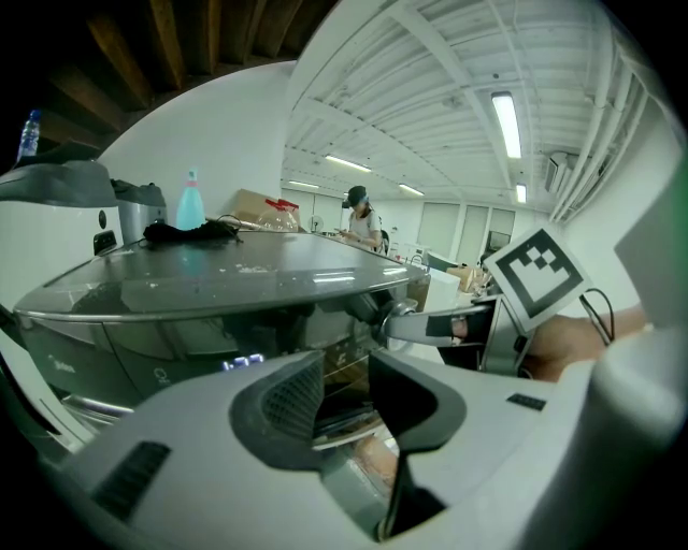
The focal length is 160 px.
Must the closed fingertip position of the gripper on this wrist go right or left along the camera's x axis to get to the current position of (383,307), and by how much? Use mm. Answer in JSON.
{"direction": "right", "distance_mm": 34}

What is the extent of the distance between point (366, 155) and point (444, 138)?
1758mm

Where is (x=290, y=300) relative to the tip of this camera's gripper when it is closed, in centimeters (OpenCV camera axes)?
(-4.9, -3.3, 0.5)

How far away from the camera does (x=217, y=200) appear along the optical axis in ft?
3.443

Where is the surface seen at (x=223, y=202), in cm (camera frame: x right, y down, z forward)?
(-101.8, -58.0, 108.5)

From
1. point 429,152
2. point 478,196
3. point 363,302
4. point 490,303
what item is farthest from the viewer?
point 478,196

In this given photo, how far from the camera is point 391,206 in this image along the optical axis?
18.342ft

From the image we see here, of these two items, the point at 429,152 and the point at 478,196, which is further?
the point at 478,196

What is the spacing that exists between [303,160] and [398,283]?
4.975 metres

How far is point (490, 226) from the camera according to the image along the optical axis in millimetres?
4162

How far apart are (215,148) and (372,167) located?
3.824m

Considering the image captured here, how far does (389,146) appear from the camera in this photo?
2.642m

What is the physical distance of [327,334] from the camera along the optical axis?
0.463 feet

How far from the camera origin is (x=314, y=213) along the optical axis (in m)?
6.149

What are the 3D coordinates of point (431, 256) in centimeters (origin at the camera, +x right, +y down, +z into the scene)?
(288.2, -57.4, 517.9)

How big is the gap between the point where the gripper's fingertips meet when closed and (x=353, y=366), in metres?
0.089

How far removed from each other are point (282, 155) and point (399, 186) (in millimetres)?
3968

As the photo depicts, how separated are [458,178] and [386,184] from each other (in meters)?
2.236

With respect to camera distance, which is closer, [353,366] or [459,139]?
[353,366]

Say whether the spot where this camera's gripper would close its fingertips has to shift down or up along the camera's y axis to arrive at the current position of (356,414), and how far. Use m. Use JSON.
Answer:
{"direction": "down", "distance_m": 0.137}

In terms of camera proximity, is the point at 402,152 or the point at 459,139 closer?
the point at 459,139

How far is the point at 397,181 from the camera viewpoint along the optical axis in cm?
452.2

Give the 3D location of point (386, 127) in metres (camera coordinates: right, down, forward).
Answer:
(0.640, -2.382, 2.088)

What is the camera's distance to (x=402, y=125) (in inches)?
76.22

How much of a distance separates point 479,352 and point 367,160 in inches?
173.71

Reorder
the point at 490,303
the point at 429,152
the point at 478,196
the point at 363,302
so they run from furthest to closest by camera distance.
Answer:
1. the point at 478,196
2. the point at 429,152
3. the point at 363,302
4. the point at 490,303

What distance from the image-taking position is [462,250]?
187.47 inches
